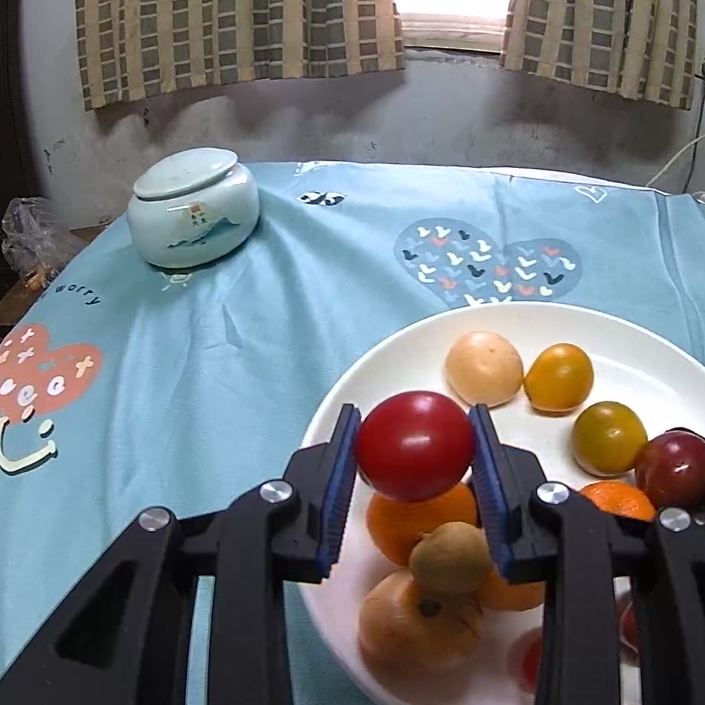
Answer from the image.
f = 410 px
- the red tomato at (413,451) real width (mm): 31
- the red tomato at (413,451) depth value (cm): 9.8
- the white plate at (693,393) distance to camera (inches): 8.4
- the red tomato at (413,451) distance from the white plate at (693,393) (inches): 8.4
